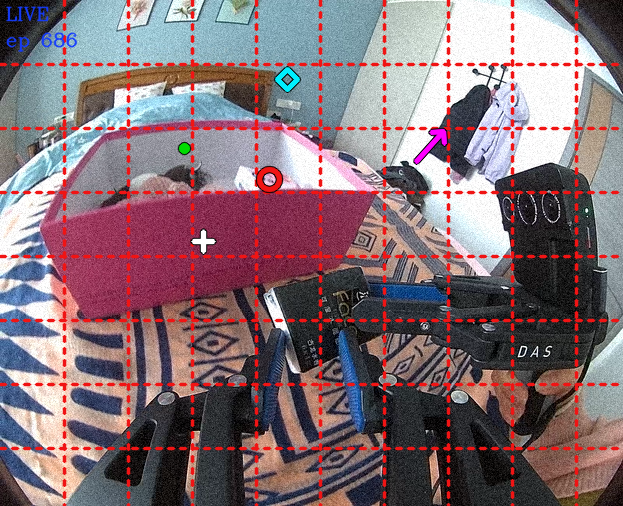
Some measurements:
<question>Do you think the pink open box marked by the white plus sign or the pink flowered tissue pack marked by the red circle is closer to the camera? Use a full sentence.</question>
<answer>Weighing the pink open box marked by the white plus sign against the pink flowered tissue pack marked by the red circle for camera distance, the nearer is the pink open box.</answer>
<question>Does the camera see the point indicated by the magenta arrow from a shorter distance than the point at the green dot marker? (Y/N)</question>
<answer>N</answer>
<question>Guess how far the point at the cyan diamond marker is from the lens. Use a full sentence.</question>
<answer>The point at the cyan diamond marker has a depth from the camera of 58.6 inches.</answer>
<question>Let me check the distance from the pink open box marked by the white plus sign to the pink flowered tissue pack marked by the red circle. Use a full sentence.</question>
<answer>Between the pink open box marked by the white plus sign and the pink flowered tissue pack marked by the red circle, the distance is 4.9 inches.</answer>
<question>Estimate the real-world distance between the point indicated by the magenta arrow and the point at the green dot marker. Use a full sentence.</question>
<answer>The distance of the point indicated by the magenta arrow from the point at the green dot marker is about 64.2 inches.</answer>
